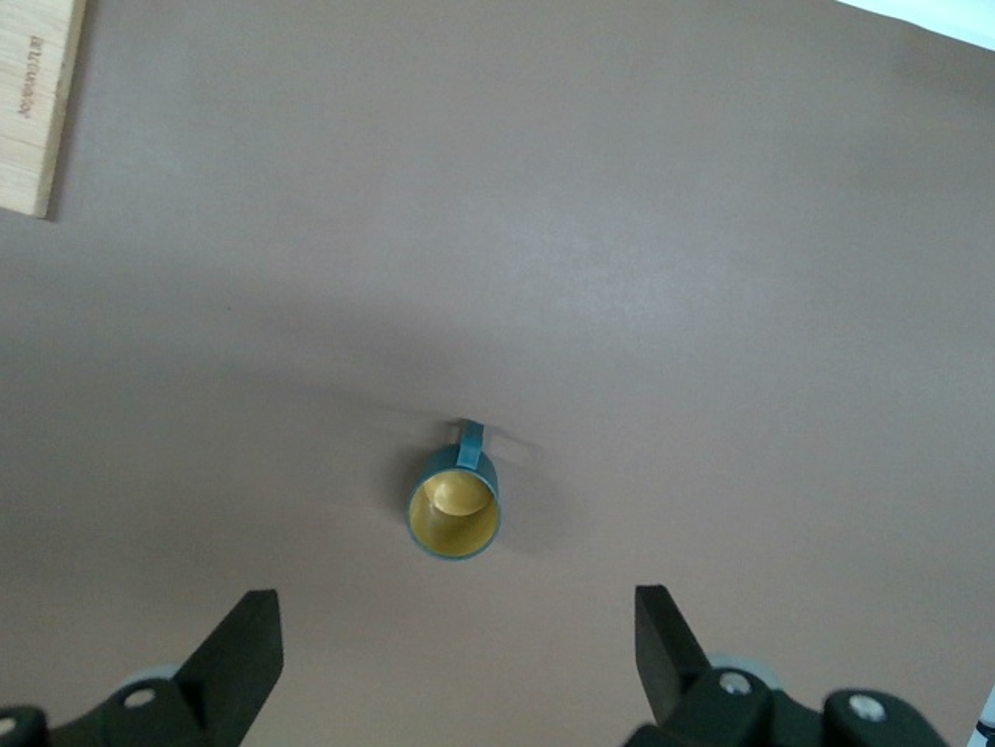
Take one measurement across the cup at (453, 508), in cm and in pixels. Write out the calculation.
Real span ≈ 10.7 cm
Edge pixels: (453, 444), (453, 559)
Apparent span = 559 − 444 = 115 px
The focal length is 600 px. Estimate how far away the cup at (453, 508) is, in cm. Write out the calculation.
Depth = focal length × real span / apparent span = 600 × 10.7 / 115 = 55.8 cm
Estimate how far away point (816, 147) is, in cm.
56.4
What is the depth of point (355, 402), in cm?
59.5
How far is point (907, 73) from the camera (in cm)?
55.6
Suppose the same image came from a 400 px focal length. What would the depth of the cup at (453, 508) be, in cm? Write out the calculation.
Depth = focal length × real span / apparent span = 400 × 10.7 / 115 = 37.2 cm
